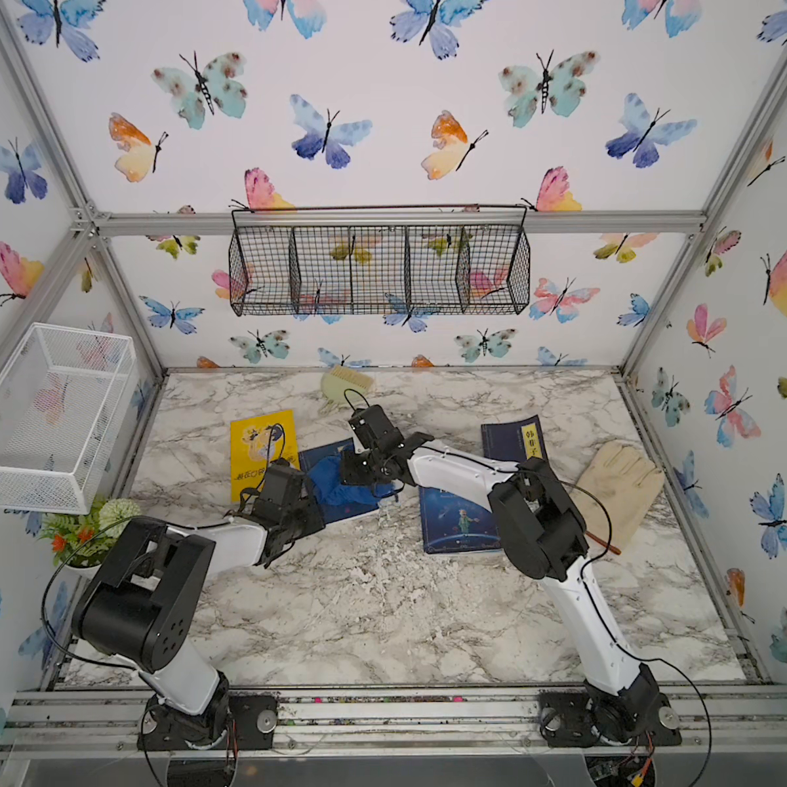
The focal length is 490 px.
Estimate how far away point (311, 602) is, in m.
0.875
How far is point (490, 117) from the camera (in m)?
0.835
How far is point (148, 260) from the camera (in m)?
1.028
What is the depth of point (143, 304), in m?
1.118
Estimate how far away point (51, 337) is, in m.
0.766
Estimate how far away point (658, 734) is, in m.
0.739
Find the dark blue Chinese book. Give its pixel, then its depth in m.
(306, 460), 1.050 m
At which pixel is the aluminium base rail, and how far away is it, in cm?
(751, 718), 76.7 cm
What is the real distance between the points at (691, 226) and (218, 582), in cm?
111.5
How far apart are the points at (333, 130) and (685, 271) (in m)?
0.757
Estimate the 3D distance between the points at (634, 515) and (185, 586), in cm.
86.6
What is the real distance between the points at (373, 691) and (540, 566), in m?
0.378
